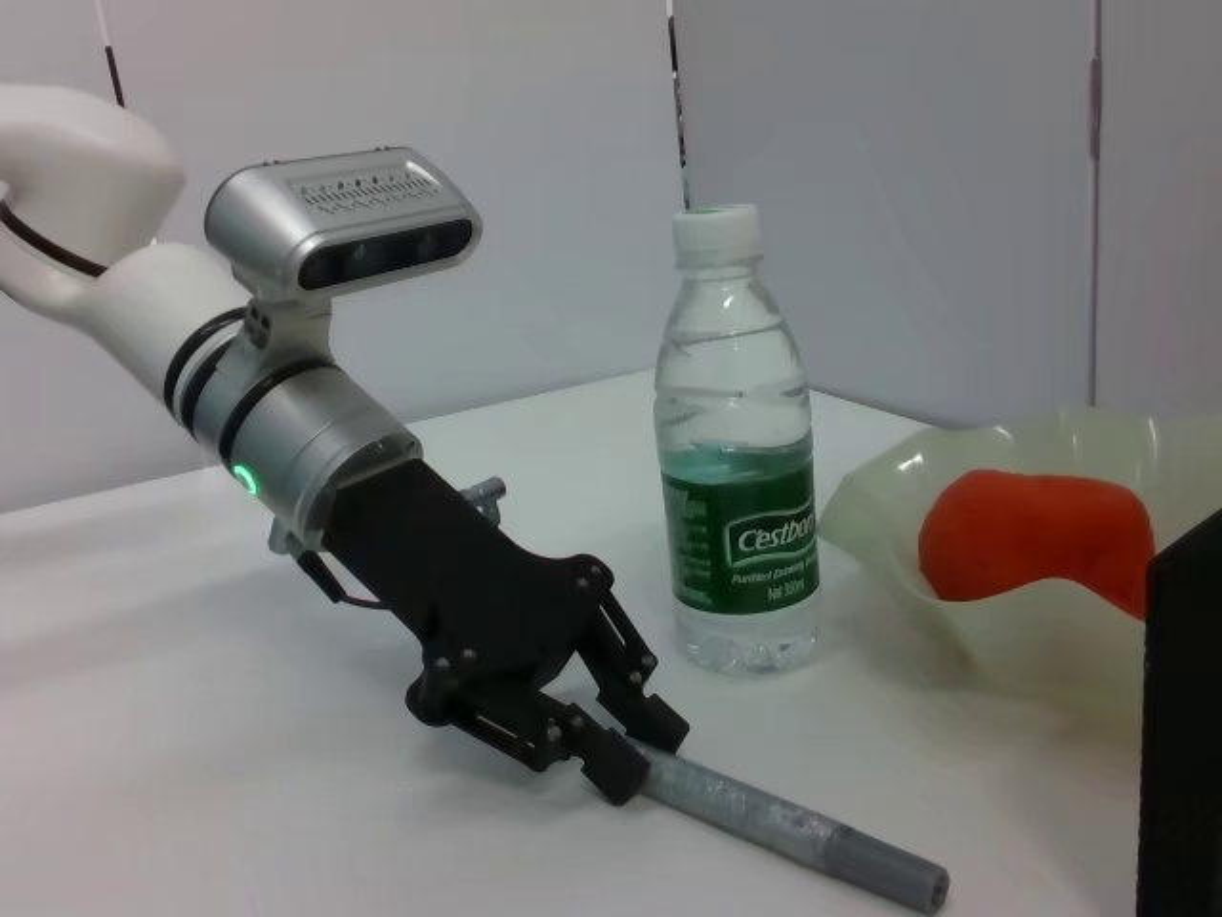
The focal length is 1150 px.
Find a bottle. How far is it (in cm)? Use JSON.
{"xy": [736, 476], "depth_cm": 42.2}
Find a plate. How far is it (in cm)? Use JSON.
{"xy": [898, 516], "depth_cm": 49.6}
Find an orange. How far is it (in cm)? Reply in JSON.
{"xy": [1032, 537], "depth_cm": 42.1}
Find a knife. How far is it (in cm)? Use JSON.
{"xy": [800, 841], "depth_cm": 34.1}
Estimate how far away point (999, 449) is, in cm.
53.4
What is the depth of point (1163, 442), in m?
0.52
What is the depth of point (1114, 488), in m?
0.44
